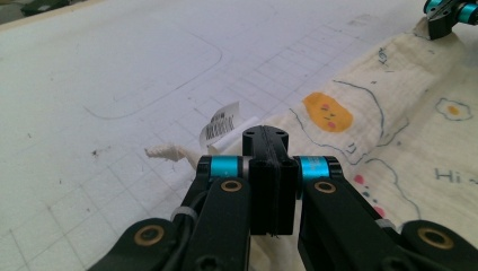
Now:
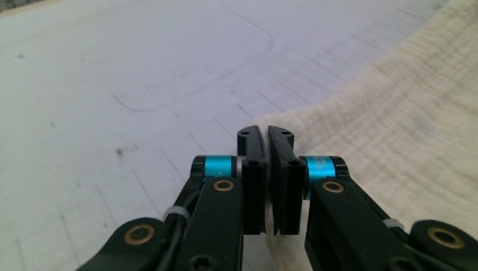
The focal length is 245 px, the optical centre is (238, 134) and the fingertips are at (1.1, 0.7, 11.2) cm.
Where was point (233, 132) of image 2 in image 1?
[192, 131]
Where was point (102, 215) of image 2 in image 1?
[84, 202]
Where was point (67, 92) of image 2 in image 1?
[40, 107]
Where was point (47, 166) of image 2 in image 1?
[29, 170]
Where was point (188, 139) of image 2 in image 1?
[154, 138]
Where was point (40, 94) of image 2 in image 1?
[13, 111]
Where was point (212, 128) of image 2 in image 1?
[174, 128]
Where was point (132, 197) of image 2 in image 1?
[109, 186]
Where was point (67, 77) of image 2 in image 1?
[38, 94]
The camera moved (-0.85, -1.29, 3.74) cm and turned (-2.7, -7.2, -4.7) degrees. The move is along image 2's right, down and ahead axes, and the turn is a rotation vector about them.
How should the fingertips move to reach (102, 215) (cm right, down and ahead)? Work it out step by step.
Same point in image 1: (84, 202)
Lens distortion: small
Corrected for the turn = (84, 202) rotated by (2.7, 7.2, 4.7) degrees = (121, 175)
Shift in y = 175 - 215 = -40 px
Pixels from centre = 175 - 134 = 41 px
Depth = (focal length * move down - pixels from centre * move ahead) / shift = (245 * (-1.29) - 41 * 3.74) / (-40) = (-316.05 - 153.34) / (-40) = -469.39 / (-40) = 11.7 cm
Right of the camera = (x - centre x) * depth / focal length = (102 - 238) * 11.7 / 245 = -6.5 cm
Down from the camera = (y - centre y) * depth / focal length = (215 - 134) * 11.7 / 245 = 3.9 cm
From the fingertips = (right, down, depth) - fingertips = (-6.5, 3.9, 11.7) - (1.1, 0.7, 11.2) = (-7.6, 3.2, 0.5) cm
Between the fingers? no
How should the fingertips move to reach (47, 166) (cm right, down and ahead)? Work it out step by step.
Same point in image 1: (29, 170)
Lens distortion: small
Corrected for the turn = (29, 170) rotated by (2.7, 7.2, 4.7) degrees = (76, 141)
Shift in x = 76 - 47 = 29 px
Pixels from centre = 76 - 238 = -162 px
Depth = (focal length * move right - pixels from centre * move ahead) / shift = (245 * (-0.85) - (-162) * 3.74) / 29 = (-208.25 - (-605.88)) / 29 = 397.63 / 29 = 13.7 cm
Right of the camera = (x - centre x) * depth / focal length = (47 - 238) * 13.7 / 245 = -10.7 cm
Down from the camera = (y - centre y) * depth / focal length = (166 - 134) * 13.7 / 245 = 1.8 cm
From the fingertips = (right, down, depth) - fingertips = (-10.7, 1.8, 13.7) - (1.1, 0.7, 11.2) = (-11.8, 1.1, 2.5) cm
Between the fingers? no
